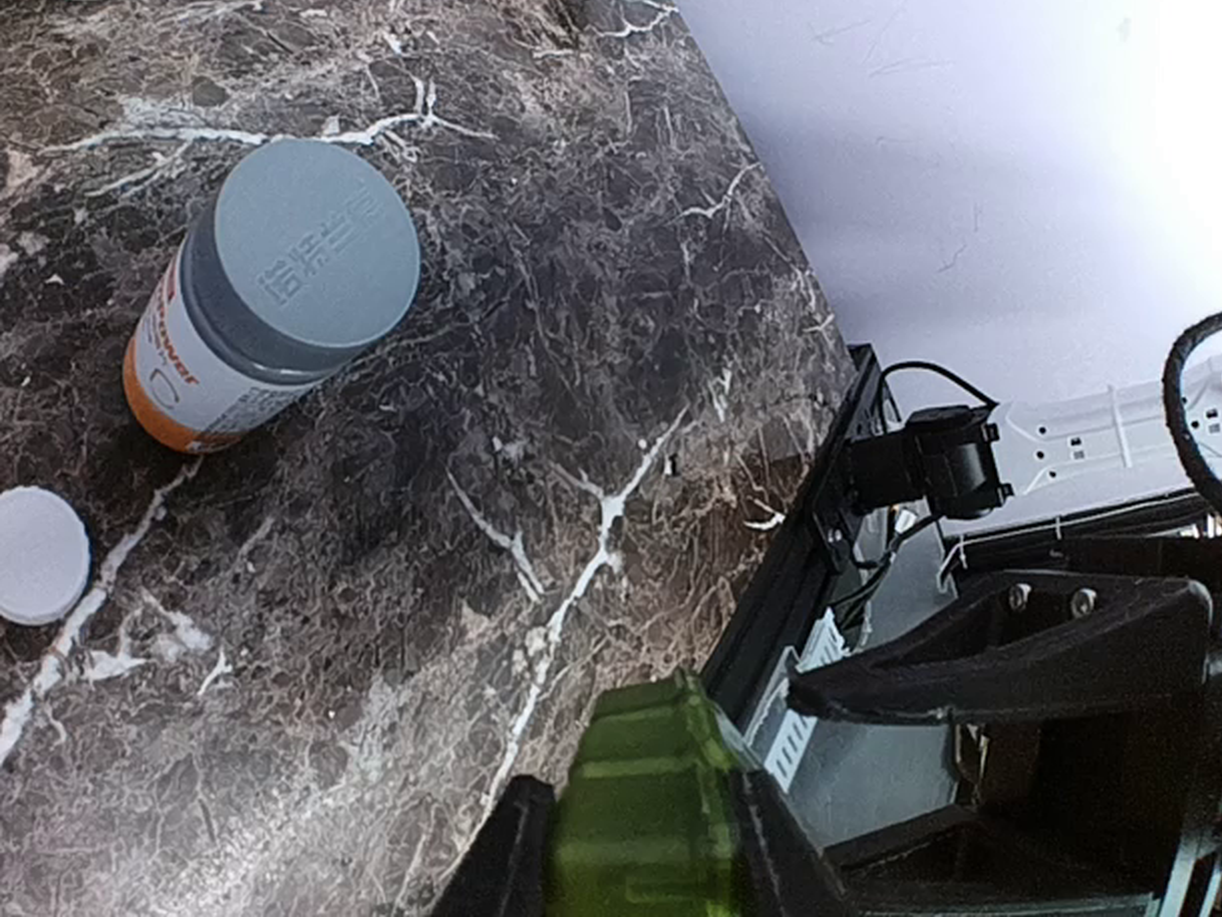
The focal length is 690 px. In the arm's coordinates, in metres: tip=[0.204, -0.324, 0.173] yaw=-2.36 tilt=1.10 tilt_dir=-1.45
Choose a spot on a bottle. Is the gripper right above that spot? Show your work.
Bottle: at (291, 273)
Going straight down, the gripper lands at: (641, 802)
Error right in the image ≈ -0.044 m
Error up in the image ≈ 0.095 m
Image right, in the arm's axes = (cos(yaw), sin(yaw)) = (cos(-2.36), sin(-2.36)) = (-0.710, -0.704)
Image up, in the arm's axes = (-sin(yaw), cos(yaw)) = (0.704, -0.710)
Move = error right × image right + error up × image up = -0.044 × (-0.710, -0.704) + 0.095 × (0.704, -0.710) = (0.098, -0.036) m
New position = tip + move = (0.204, -0.324) + (0.098, -0.036) = (0.302, -0.360) m
Distance to move = √(0.098² + (-0.036)²) = 0.104 m
Lined up (within 0.02 m)? 0.104 ≥ 0.02, so no
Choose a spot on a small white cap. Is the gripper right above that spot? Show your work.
Small white cap: at (43, 530)
Going straight down, the gripper lands at: (641, 802)
Error right in the image ≈ -0.079 m
Error up in the image ≈ 0.041 m
Image right, in the arm's axes = (cos(yaw), sin(yaw)) = (cos(-2.36), sin(-2.36)) = (-0.710, -0.704)
Image up, in the arm's axes = (-sin(yaw), cos(yaw)) = (0.704, -0.710)
Move = error right × image right + error up × image up = -0.079 × (-0.710, -0.704) + 0.041 × (0.704, -0.710) = (0.085, 0.027) m
New position = tip + move = (0.204, -0.324) + (0.085, 0.027) = (0.289, -0.297) m
Distance to move = √(0.085² + 0.027²) = 0.089 m
Lined up (within 0.02 m)? 0.089 ≥ 0.02, so no
